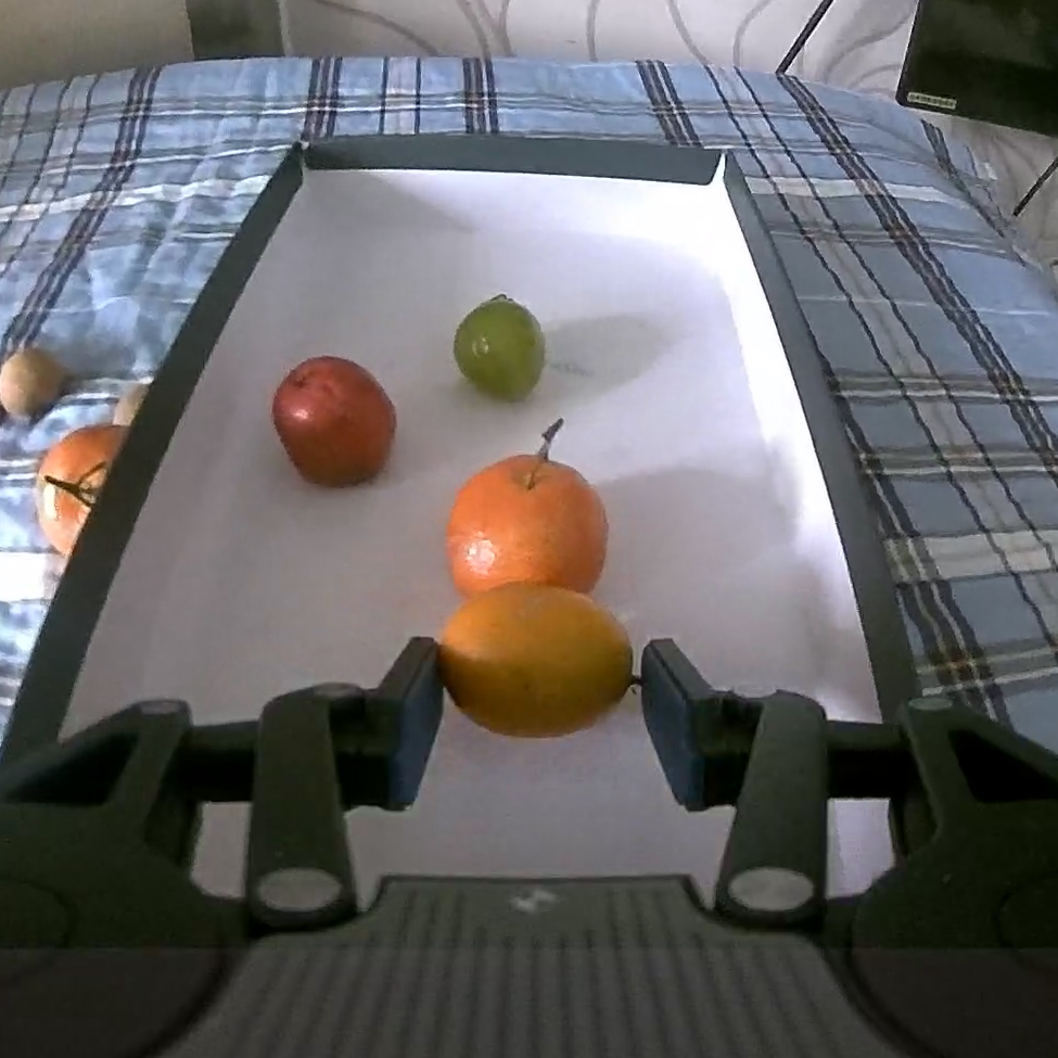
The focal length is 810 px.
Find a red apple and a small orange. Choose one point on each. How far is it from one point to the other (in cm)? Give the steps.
Red apple: at (335, 421), depth: about 20.5 cm
Small orange: at (536, 660), depth: about 13.2 cm
Gap in the image plane: about 6.8 cm
Depth gap = 20.5 - 13.2 = 7.3 cm
Total distance = sqrt(gap in the image plane^2 + depth gap^2) = sqrt(6.8^2 + 7.3^2) = 10.0 cm
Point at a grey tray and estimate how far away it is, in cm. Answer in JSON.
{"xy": [178, 365], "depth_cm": 20.6}
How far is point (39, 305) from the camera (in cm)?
28.6
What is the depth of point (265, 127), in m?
0.387
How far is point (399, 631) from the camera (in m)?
0.192
